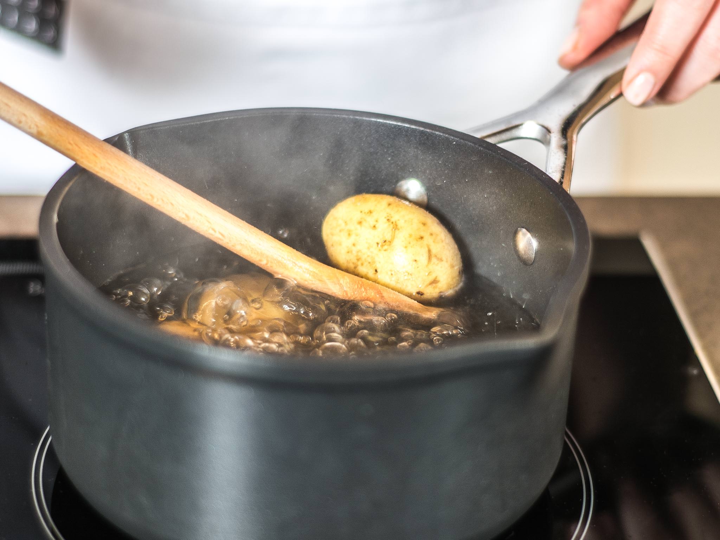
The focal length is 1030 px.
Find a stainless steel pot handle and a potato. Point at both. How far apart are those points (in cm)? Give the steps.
Stainless steel pot handle: pixel (569, 104), depth ≈ 44.3 cm
Potato: pixel (393, 245), depth ≈ 44.2 cm
Gap across the image ≈ 9.7 cm
Depth gap = 44.3 - 44.2 = 0.1 cm
Straight-line distance = √(gap across the image² + depth gap²) = √(9.7² + 0.1²) = 9.7 cm
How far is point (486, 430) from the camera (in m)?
0.312
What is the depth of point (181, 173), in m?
0.434
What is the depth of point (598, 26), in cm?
49.9
